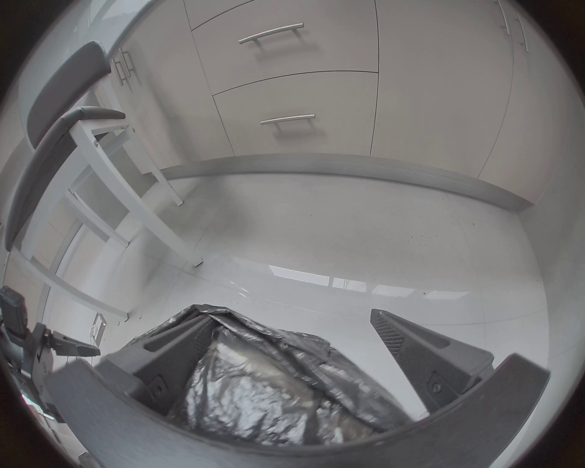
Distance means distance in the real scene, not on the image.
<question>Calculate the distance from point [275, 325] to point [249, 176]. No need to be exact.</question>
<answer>22 in</answer>
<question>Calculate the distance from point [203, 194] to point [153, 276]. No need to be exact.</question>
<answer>15 in</answer>
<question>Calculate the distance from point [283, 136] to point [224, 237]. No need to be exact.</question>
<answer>14 in</answer>
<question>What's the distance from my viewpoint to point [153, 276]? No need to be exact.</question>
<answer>16 in</answer>
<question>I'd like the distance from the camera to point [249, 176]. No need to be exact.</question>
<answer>25 in</answer>
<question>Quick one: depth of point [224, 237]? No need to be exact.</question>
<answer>18 in</answer>
